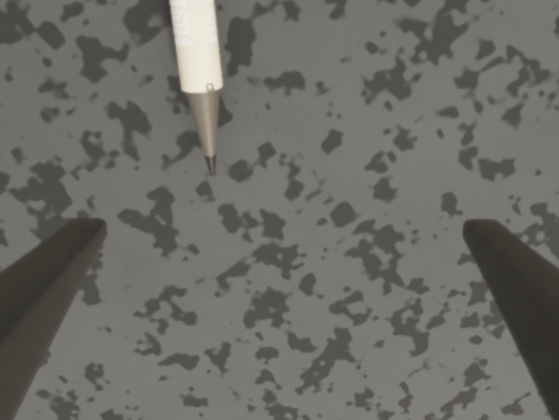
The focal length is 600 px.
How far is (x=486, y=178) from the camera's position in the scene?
0.531 feet

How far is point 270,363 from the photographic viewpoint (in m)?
0.18

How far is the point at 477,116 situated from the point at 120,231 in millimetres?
99

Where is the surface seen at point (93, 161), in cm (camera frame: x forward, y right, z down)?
(15.4, -4.7, -1.2)

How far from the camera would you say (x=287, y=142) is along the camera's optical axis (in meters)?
0.15

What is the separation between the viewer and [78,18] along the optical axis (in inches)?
5.47

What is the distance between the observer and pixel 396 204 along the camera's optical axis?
0.537 feet

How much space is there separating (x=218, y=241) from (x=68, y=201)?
40 millimetres

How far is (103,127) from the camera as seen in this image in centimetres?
15.0

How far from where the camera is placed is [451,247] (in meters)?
0.17

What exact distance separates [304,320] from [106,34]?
0.10 m

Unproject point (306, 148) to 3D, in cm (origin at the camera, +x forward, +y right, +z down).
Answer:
(15.6, 0.7, -1.6)

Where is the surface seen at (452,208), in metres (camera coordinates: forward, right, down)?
(0.165, 0.048, -0.001)

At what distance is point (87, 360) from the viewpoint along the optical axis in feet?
0.59

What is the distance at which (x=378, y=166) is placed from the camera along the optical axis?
159 millimetres
